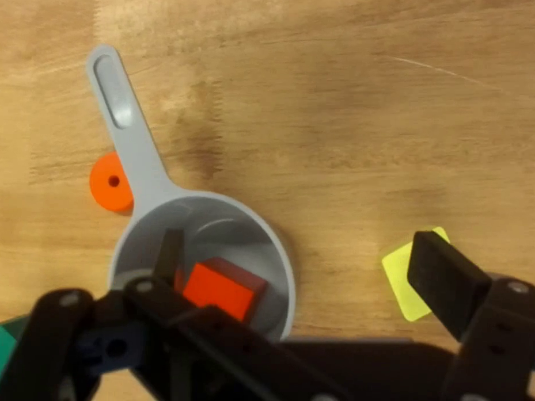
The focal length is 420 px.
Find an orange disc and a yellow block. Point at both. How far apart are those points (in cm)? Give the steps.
Orange disc: pixel (109, 183), depth ~ 25.4 cm
Yellow block: pixel (395, 262), depth ~ 20.4 cm
Difference in the image plane ~ 15.6 cm
Depth difference = 25.4 - 20.4 = 5.0 cm
Total distance = sqrt(difference in the image plane**2 + depth difference**2) = sqrt(15.6**2 + 5.0**2) = 16.4 cm
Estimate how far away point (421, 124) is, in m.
0.21
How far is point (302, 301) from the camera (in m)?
0.23
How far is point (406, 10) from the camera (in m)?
0.22
